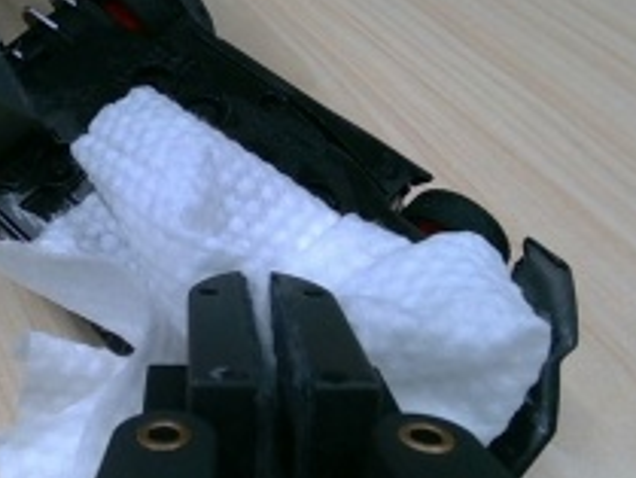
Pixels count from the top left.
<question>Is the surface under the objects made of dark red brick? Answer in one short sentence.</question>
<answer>No, the surface is light with a wood-grain pattern.</answer>
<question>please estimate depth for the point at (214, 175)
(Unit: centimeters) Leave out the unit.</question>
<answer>10.6</answer>
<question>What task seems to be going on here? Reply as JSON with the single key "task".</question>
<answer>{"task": "using a white textured cloth on a black plastic object, perhaps to wipe it or to pick the cloth up from it"}</answer>
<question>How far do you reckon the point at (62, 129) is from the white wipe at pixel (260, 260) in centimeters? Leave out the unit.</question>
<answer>6.0</answer>
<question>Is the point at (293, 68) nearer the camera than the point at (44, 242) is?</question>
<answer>No.</answer>
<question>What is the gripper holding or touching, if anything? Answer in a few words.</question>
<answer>Seemingly a white, textured cloth</answer>
